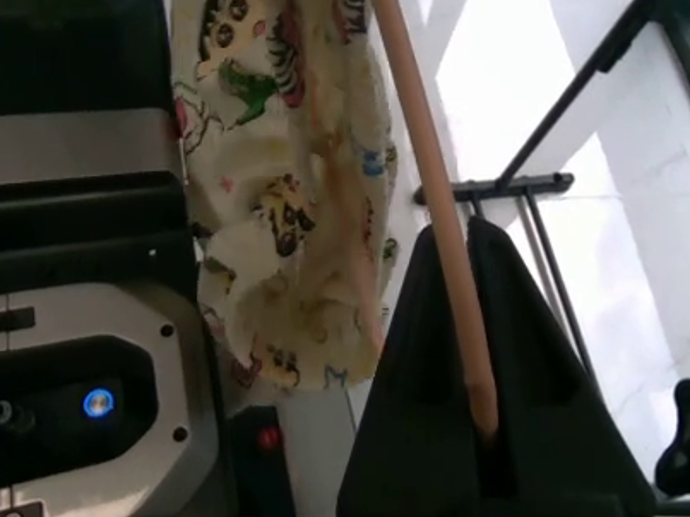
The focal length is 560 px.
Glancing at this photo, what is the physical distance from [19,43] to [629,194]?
125.7 cm

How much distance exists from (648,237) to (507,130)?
41.7 cm

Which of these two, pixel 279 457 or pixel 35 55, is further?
pixel 279 457

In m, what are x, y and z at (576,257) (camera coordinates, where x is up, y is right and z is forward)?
(0.002, 0.516, 1.176)

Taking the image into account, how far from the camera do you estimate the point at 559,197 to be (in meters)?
1.235

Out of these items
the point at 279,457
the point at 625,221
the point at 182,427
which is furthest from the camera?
the point at 625,221

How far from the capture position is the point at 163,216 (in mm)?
383

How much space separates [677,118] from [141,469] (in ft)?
5.080

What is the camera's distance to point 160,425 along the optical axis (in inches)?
12.80

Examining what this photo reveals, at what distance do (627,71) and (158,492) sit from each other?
155.8 cm

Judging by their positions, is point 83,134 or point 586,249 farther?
point 586,249

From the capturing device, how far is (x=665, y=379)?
1084mm

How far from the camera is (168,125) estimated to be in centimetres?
38.5

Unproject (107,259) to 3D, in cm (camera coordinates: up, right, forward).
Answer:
(0.0, -15.1, 37.4)

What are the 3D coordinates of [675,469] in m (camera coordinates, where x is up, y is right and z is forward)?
(-0.321, 0.498, 0.777)

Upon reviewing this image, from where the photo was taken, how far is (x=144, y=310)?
0.351m

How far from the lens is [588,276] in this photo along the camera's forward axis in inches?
45.67

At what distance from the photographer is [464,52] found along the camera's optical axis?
1.367m

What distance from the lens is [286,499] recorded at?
0.856m

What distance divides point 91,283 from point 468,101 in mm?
1122

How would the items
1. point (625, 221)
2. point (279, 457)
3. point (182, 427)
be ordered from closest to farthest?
point (182, 427), point (279, 457), point (625, 221)

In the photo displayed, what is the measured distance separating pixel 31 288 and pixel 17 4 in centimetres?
19.7

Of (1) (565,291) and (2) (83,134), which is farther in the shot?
(1) (565,291)
